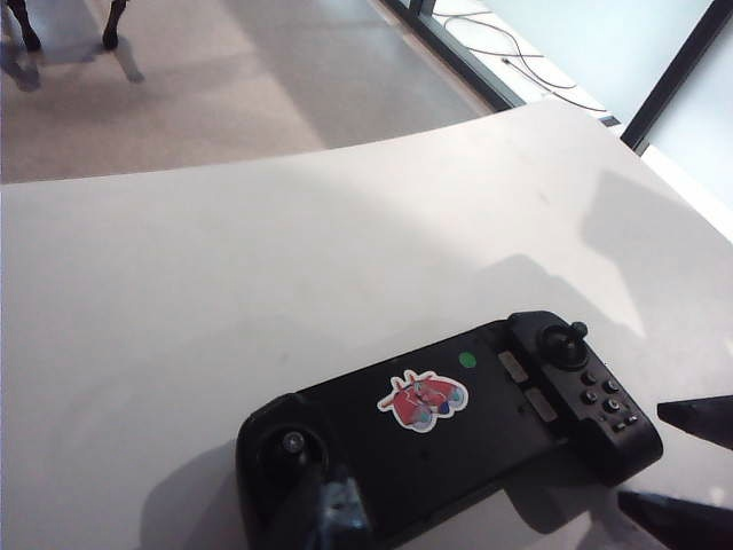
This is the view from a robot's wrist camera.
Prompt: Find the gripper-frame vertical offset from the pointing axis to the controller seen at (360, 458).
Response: The up/down move of the end effector in its own frame that lines it up with the controller seen at (360, 458) is 11.1 cm down.

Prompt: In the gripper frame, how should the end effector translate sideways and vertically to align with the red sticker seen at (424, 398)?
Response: It's 3.3 cm to the right and 11.1 cm down in the gripper's frame.

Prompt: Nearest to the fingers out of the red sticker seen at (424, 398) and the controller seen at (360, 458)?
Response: The controller sits closer.

